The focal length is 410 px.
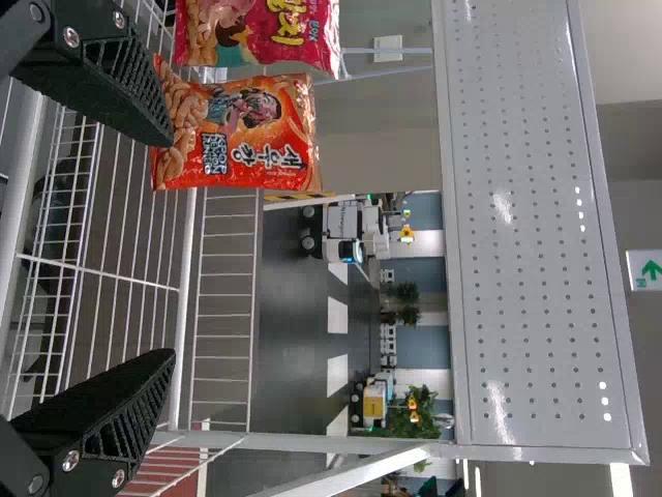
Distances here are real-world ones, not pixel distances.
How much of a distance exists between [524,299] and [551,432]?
14.4 centimetres

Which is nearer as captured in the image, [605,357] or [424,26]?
[605,357]

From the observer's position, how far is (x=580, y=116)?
51.3cm

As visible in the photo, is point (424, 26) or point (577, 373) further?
point (424, 26)

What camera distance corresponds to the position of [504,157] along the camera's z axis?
1.682ft

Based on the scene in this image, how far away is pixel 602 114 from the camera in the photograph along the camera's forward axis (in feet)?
5.060

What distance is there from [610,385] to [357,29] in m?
1.701

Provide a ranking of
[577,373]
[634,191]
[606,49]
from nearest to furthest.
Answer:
[577,373], [606,49], [634,191]

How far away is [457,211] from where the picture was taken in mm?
505

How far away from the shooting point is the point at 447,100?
0.539 m

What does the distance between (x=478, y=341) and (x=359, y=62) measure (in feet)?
4.930

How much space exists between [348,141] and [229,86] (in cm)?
126.9

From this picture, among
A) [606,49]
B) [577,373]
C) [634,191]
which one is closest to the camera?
[577,373]

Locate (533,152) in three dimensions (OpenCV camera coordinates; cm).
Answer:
(24.8, -11.8, 50.9)

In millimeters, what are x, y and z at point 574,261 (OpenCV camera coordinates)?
(280, 18, 474)

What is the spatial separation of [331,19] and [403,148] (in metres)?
1.259

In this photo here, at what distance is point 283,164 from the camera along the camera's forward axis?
53.0 cm

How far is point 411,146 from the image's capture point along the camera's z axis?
1.769 meters

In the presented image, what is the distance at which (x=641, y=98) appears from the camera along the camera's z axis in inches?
57.17

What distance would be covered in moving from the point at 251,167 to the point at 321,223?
387.9 cm

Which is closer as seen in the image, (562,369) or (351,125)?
(562,369)

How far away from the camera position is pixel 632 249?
2169 mm

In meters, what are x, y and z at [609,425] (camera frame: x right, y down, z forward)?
(0.293, 0.192, 0.432)
